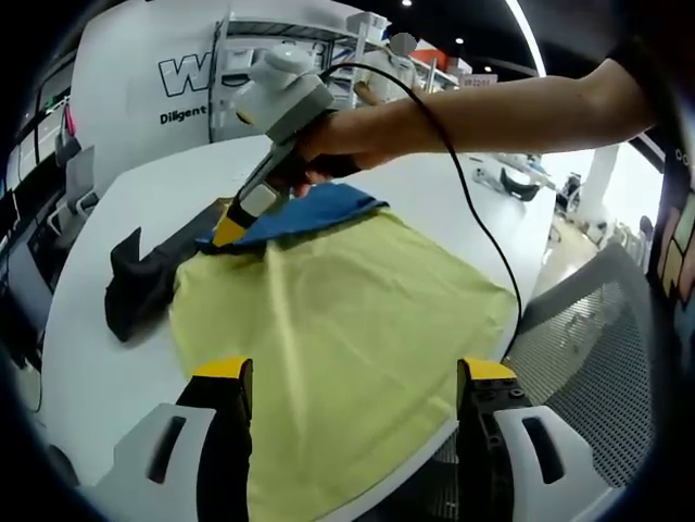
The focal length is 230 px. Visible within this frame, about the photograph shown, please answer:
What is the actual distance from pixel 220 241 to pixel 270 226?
98 mm

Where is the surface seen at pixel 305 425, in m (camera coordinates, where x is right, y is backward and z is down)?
(-0.033, -0.128, 0.116)

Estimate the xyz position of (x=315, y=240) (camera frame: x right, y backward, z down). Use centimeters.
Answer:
(-4.9, -29.5, -2.5)

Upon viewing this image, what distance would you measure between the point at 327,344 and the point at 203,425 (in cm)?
13.9

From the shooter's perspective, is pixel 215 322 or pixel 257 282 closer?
pixel 215 322

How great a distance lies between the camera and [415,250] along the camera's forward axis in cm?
30.7

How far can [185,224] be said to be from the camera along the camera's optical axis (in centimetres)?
29.8

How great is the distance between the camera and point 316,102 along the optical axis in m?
0.146

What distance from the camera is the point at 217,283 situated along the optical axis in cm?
21.3

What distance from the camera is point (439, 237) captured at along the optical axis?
34.8 cm

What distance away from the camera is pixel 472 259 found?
31.4 cm

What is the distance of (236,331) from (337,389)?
10.1cm

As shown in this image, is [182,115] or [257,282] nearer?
[257,282]

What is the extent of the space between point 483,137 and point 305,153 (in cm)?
14.7

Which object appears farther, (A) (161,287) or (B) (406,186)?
(B) (406,186)

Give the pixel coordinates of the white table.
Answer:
[98, 370]

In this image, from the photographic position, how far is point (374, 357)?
0.180 metres

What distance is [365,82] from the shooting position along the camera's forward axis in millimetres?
1215
